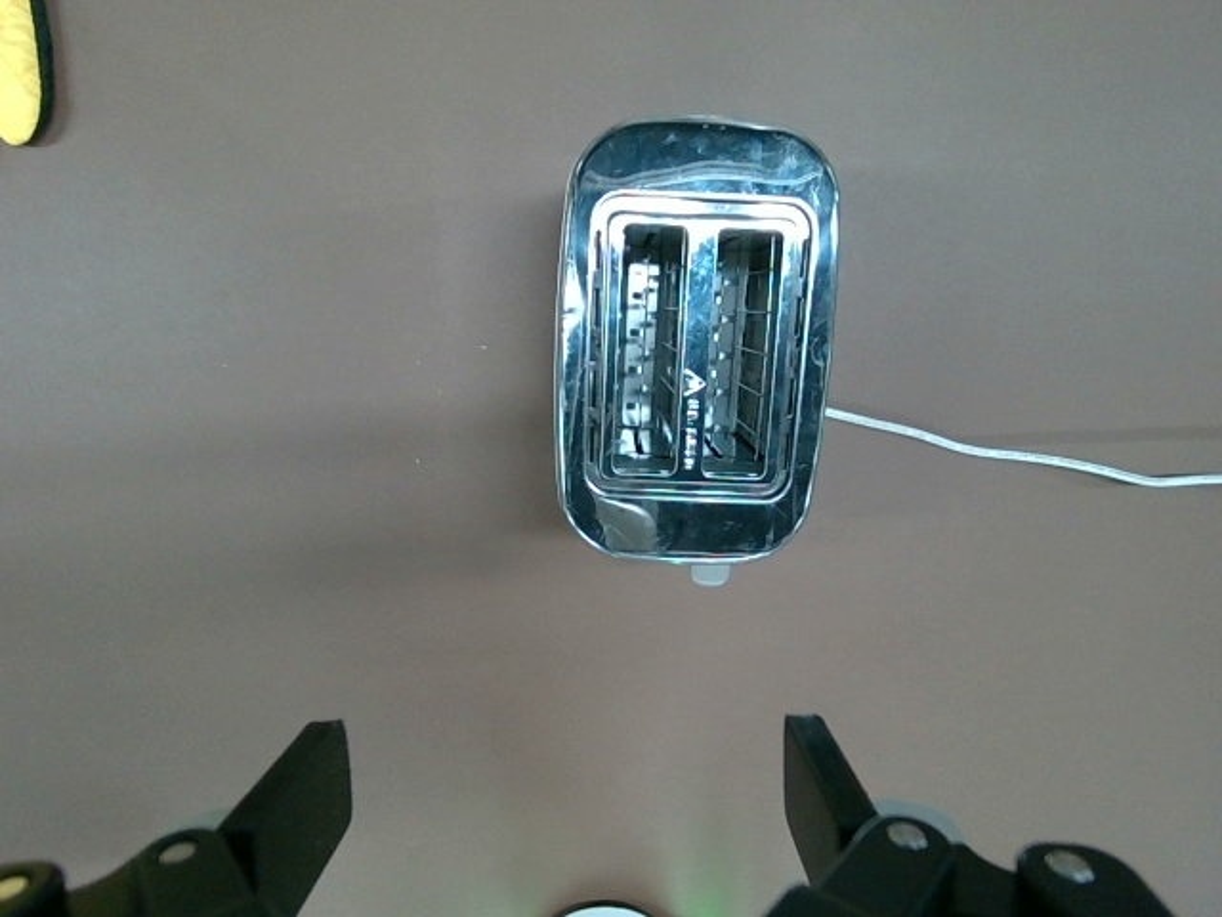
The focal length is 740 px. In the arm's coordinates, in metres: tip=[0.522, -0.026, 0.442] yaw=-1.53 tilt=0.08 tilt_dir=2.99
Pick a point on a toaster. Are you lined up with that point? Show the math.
Toaster: pixel (697, 373)
Where the gripper would land: (599, 476)
Offset right in the picture ≈ 0.056 m
Offset up in the picture ≈ 0.058 m
Picture right, in the arm's axes = (cos(yaw), sin(yaw)) = (cos(-1.53), sin(-1.53)) = (0.041, -0.999)
Picture up, in the arm's axes = (-sin(yaw), cos(yaw)) = (0.999, 0.041)
Move = offset right · picture right + offset up · picture up = 0.056 · (0.041, -0.999) + 0.058 · (0.999, 0.041) = (0.060, -0.054) m
Target = tip + move = (0.522, -0.026) + (0.060, -0.054) = (0.582, -0.080) m
Length of the move = √(0.060² + (-0.054)²) = 0.081 m
Lined up (within 0.02 m)? 0.081 ≥ 0.02, so no
